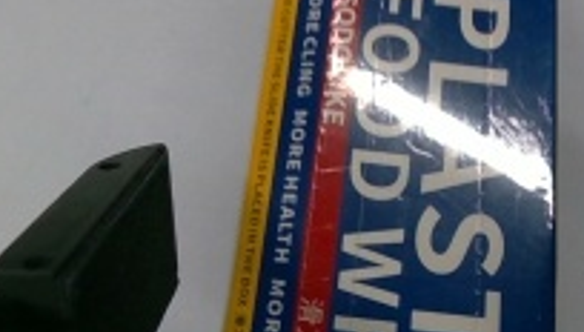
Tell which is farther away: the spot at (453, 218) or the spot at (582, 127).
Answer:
the spot at (582, 127)
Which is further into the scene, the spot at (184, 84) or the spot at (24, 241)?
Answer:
the spot at (184, 84)
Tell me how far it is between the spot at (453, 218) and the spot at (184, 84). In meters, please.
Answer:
0.095 metres
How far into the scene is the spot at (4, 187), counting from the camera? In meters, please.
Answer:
0.167 metres
